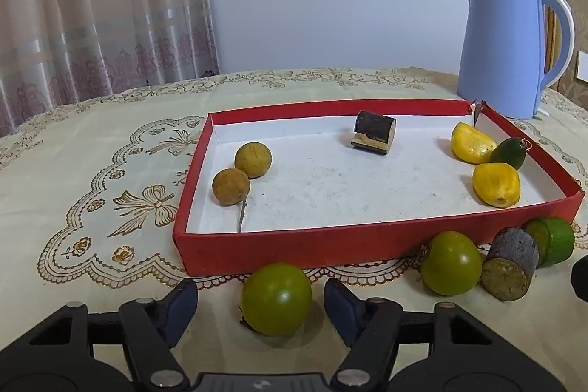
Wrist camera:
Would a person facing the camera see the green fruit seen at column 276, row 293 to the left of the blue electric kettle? no
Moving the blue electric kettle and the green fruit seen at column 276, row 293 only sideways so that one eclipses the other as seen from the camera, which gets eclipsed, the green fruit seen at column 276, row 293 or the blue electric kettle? the blue electric kettle
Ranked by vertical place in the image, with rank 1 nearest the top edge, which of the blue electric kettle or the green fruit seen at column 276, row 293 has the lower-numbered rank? the blue electric kettle
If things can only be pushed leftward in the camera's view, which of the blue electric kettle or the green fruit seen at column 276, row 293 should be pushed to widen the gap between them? the green fruit
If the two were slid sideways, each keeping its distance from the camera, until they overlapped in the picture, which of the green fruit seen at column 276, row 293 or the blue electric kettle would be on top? the green fruit
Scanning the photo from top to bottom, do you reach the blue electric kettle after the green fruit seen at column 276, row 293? no
